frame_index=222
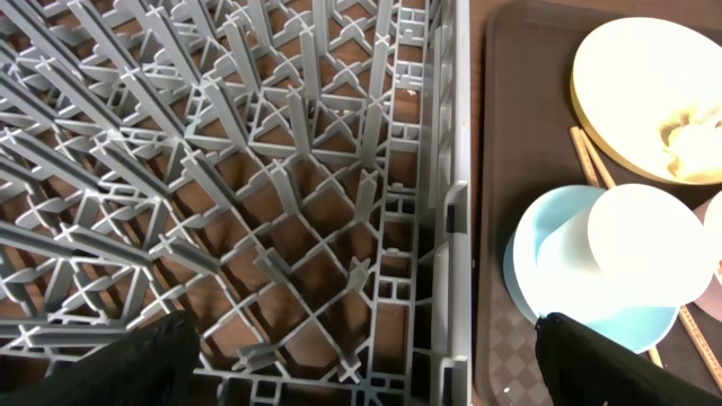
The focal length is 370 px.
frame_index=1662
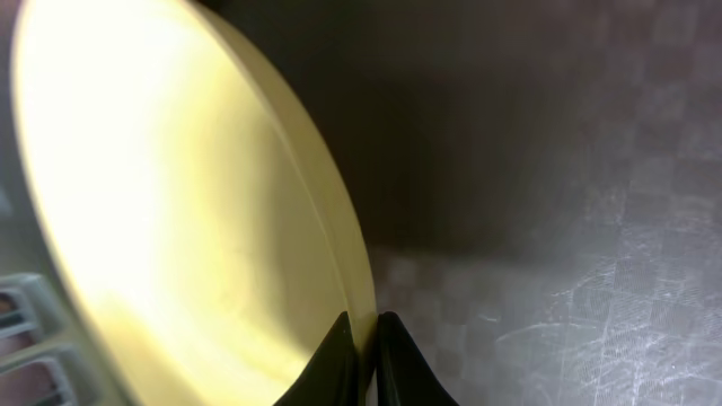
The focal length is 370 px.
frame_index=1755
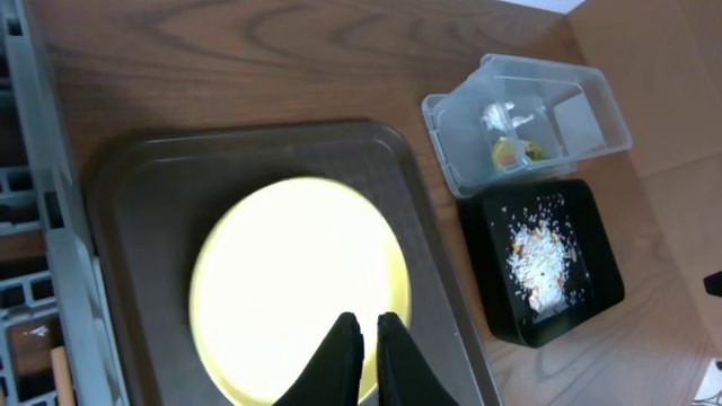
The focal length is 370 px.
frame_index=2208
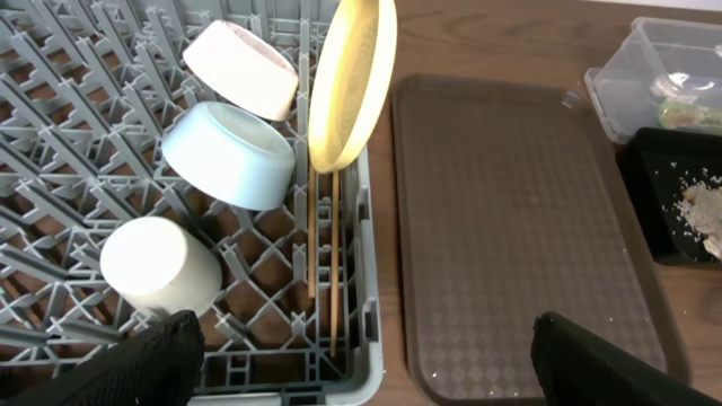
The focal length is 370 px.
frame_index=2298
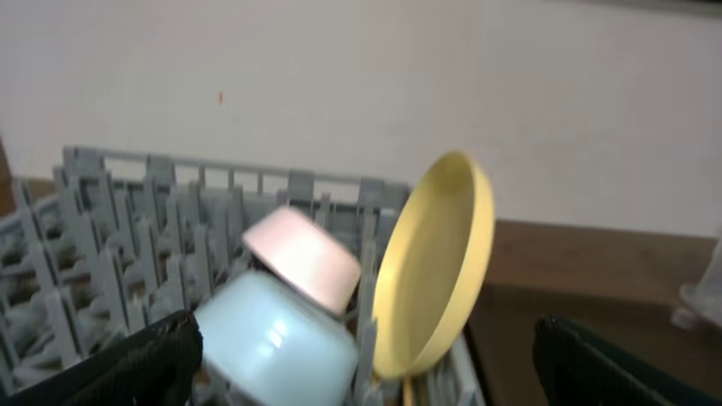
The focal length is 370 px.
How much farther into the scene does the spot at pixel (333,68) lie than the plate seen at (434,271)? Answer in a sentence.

The spot at pixel (333,68) is more remote from the camera than the plate seen at (434,271) by 252 millimetres.

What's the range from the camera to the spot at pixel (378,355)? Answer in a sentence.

The depth of the spot at pixel (378,355) is 299 millimetres.

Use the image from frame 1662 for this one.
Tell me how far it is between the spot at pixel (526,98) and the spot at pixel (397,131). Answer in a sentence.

Going straight from the spot at pixel (526,98) to the spot at pixel (397,131) covers 53 millimetres.

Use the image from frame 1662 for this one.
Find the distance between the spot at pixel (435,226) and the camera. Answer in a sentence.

From where the picture was taken, the spot at pixel (435,226) is about 158 millimetres away.

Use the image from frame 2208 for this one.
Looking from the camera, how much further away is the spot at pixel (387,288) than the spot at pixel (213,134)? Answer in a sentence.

The distance from the camera to the spot at pixel (387,288) exceeds that to the spot at pixel (213,134) by 88 millimetres.

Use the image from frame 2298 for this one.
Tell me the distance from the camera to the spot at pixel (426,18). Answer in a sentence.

The spot at pixel (426,18) lies at roughly 546 millimetres from the camera.

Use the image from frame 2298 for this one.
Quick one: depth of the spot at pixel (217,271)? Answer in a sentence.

Along the camera's viewing axis, the spot at pixel (217,271) is 424 millimetres out.

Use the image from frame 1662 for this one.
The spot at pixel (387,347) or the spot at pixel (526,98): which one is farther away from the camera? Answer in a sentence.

Given the spot at pixel (387,347) and the spot at pixel (526,98), the farther one from the lens is the spot at pixel (526,98).

